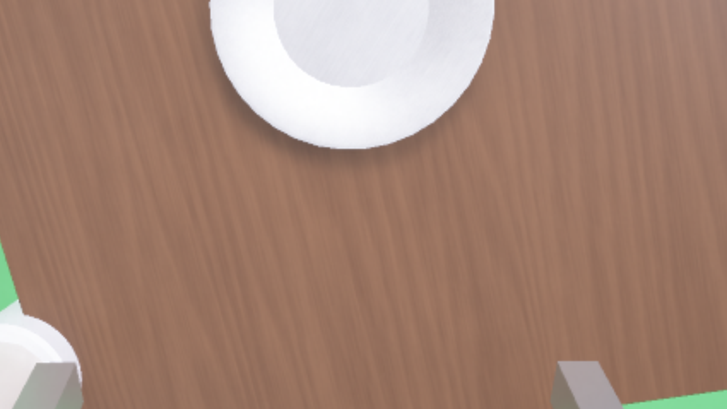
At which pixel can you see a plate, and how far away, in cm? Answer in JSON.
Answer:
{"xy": [351, 4], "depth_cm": 41.4}

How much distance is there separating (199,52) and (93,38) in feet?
0.229

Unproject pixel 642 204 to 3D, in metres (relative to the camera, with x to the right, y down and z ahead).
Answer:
(0.168, 0.000, 0.440)

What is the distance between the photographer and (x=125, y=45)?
42.9 centimetres

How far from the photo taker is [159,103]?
43.7 centimetres

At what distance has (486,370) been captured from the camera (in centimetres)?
47.0

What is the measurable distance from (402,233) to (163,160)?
162 mm

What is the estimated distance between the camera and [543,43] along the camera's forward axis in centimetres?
42.0

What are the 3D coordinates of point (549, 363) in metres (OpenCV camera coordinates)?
(0.119, 0.102, 0.467)

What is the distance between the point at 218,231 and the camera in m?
0.455

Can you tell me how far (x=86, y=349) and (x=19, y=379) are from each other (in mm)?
53

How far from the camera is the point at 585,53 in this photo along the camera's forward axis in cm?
42.0

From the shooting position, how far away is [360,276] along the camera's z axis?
0.458 meters

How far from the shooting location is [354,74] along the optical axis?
1.391 feet
